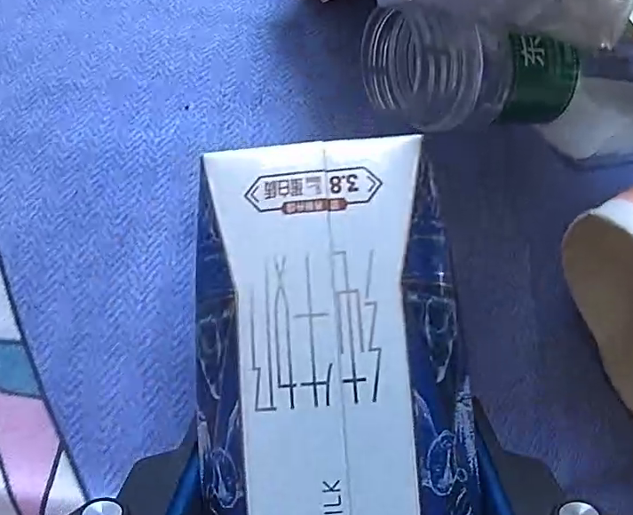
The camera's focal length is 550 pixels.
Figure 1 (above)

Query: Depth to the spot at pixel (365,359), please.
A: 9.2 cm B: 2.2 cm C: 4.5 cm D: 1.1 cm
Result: A
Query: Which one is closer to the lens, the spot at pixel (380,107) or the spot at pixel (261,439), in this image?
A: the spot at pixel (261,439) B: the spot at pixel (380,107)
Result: A
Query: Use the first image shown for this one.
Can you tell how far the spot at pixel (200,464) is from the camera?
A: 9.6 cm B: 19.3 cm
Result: A
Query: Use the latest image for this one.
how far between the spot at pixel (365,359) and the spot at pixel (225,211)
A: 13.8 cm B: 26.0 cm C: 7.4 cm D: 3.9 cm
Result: D
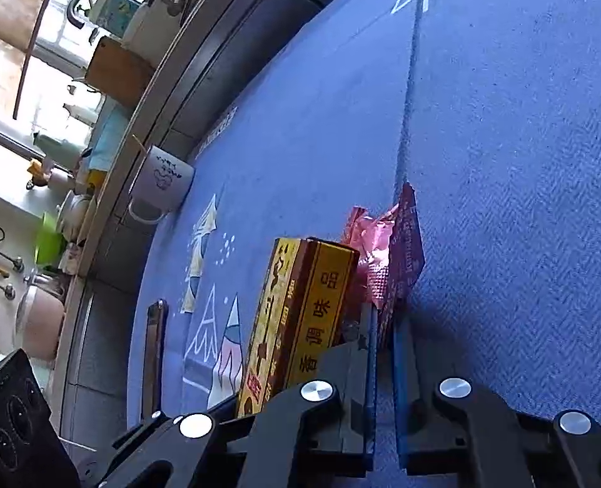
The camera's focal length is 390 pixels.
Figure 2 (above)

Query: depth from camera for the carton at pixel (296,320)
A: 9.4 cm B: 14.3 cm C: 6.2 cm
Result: B
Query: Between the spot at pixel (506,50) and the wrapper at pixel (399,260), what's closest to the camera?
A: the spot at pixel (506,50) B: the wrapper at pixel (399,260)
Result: B
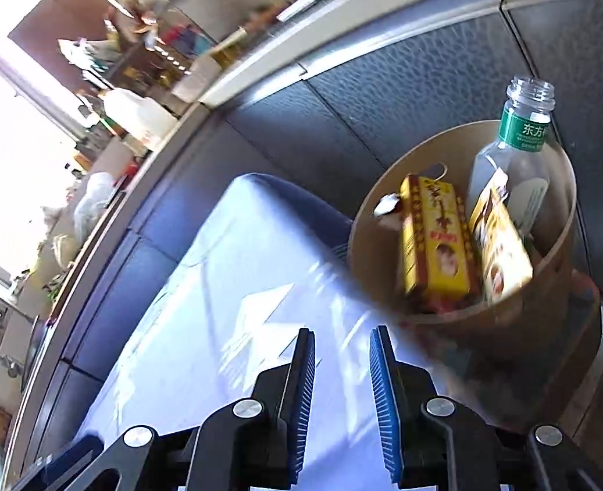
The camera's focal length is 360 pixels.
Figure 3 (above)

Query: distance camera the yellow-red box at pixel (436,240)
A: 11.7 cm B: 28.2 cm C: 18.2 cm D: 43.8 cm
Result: B
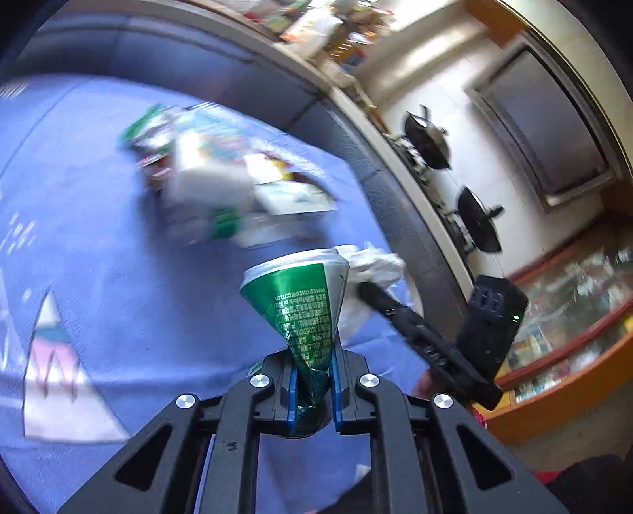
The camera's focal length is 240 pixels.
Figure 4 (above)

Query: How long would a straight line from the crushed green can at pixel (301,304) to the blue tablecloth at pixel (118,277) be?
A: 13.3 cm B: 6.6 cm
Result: A
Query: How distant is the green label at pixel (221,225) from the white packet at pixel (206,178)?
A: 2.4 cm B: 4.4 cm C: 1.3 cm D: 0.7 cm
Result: B
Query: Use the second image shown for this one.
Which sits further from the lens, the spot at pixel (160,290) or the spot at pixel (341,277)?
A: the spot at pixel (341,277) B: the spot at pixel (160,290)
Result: B
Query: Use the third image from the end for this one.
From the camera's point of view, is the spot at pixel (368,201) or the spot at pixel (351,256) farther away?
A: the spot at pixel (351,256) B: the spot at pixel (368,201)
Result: B
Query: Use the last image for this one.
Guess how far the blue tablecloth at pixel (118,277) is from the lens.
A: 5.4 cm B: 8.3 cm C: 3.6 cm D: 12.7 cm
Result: D
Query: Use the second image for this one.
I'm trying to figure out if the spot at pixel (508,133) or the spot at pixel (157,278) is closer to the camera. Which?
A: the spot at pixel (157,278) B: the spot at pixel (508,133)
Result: B
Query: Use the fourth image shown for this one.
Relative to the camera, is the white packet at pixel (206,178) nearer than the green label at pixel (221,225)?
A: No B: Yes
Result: B
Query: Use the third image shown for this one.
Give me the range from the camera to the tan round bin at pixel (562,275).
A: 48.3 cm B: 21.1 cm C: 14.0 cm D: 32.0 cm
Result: B
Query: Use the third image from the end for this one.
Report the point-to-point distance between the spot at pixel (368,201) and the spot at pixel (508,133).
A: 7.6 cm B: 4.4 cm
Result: A
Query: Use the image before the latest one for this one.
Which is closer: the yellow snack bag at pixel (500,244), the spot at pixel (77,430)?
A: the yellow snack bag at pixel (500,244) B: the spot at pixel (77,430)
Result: A
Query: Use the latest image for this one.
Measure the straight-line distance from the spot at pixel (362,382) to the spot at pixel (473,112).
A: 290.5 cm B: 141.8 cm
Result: B
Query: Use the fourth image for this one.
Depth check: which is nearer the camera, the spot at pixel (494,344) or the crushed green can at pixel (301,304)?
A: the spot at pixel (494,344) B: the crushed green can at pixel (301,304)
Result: B
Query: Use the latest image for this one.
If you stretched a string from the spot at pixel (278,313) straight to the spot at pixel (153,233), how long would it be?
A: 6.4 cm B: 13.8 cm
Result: B
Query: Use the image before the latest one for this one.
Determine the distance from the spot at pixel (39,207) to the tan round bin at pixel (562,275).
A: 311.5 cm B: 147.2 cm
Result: B
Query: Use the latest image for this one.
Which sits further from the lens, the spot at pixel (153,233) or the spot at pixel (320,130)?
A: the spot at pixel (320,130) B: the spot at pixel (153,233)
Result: A
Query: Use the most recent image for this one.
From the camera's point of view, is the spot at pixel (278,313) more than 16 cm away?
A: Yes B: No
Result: B
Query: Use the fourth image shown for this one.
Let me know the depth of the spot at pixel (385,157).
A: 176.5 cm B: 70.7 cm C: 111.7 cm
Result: B
